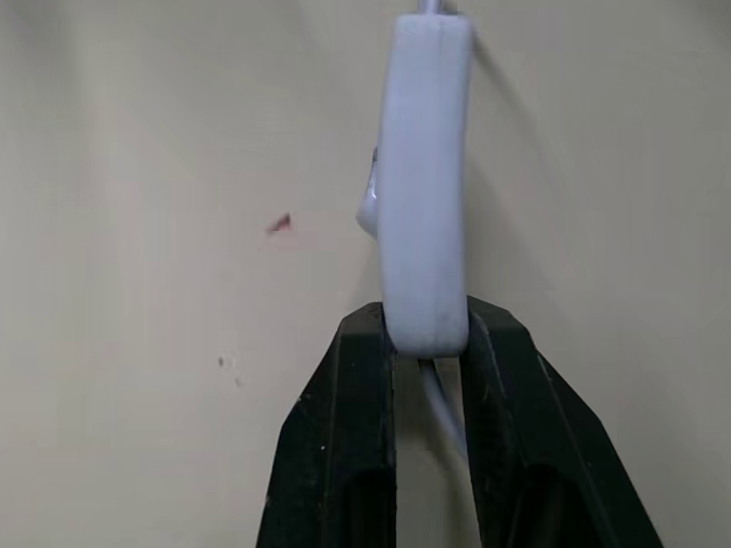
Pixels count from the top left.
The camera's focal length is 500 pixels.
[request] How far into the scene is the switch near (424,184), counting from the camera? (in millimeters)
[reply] Roughly 80 millimeters from the viewpoint.
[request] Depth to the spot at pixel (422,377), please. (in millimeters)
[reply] Roughly 94 millimeters.
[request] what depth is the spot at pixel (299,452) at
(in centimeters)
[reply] Roughly 6.4 centimeters from the viewpoint.
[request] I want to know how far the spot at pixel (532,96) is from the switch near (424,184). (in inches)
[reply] About 3.2 inches apart.
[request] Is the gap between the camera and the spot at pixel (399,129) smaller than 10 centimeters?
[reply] yes
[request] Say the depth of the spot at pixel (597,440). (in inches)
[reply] Looks like 2.5 inches.
